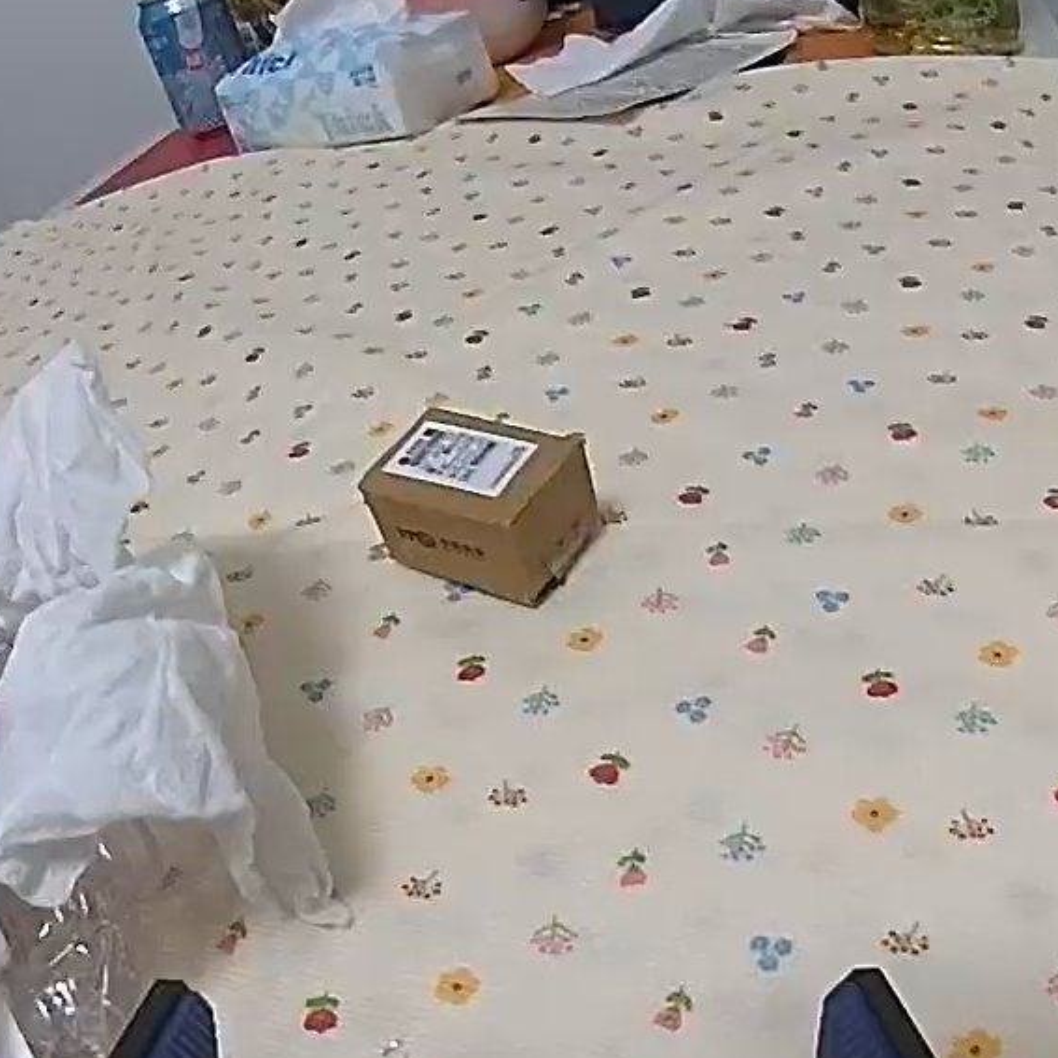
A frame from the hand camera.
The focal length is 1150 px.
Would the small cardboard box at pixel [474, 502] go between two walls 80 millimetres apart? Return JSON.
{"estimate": true}

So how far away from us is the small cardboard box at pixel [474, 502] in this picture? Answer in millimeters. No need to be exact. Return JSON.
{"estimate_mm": 253}

